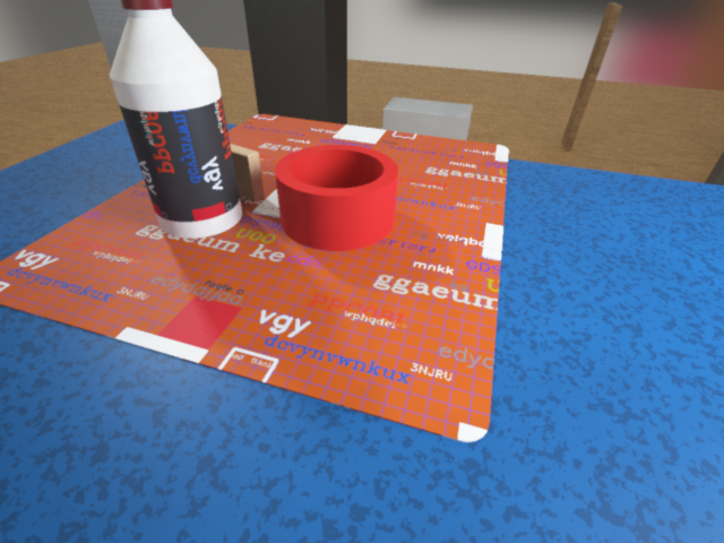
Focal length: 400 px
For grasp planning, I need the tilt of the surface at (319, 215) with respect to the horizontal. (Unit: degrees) 90 degrees
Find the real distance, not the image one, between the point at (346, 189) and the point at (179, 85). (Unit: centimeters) 13 centimeters
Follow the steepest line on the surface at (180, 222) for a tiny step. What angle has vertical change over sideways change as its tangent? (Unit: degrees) 89 degrees
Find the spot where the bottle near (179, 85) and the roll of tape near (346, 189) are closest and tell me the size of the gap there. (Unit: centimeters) 4 centimeters
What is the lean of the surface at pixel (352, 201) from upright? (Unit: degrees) 1 degree
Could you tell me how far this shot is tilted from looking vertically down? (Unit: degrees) 52 degrees
